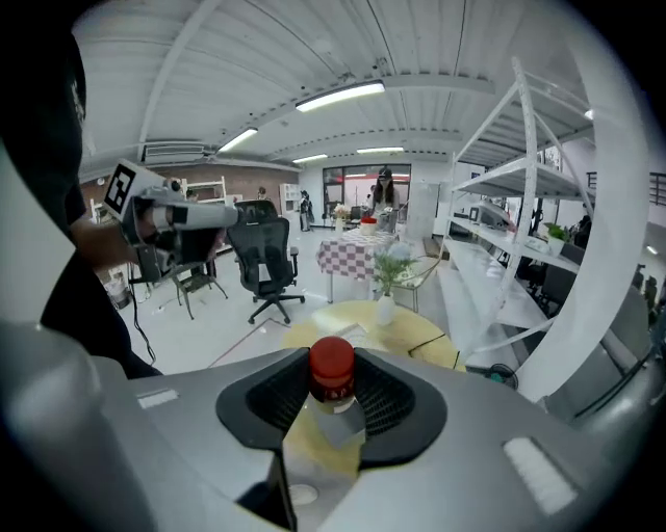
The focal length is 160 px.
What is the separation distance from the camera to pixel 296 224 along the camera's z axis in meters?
5.78

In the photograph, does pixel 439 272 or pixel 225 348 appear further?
pixel 439 272

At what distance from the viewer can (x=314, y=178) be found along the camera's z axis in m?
5.47

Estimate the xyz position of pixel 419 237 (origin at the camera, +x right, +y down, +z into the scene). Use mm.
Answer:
(2914, -1117, 4770)

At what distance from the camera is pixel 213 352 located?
3.758ft

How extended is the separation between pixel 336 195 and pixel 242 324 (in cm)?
519.4

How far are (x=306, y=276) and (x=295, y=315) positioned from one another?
948 mm

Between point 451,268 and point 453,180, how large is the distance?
140.0 cm

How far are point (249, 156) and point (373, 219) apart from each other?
4.50 m

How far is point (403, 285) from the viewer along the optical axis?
126.0cm

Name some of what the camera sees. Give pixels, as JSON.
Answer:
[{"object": "red cap", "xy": [333, 366]}]

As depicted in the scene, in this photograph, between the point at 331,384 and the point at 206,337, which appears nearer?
the point at 331,384

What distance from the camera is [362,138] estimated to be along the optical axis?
315.7cm

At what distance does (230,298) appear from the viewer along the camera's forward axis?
193.2 centimetres

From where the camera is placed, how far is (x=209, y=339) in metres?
1.28

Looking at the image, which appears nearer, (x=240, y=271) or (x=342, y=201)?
(x=240, y=271)

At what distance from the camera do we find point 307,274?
2.61m

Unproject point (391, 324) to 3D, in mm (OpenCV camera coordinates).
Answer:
(225, 202, 554)
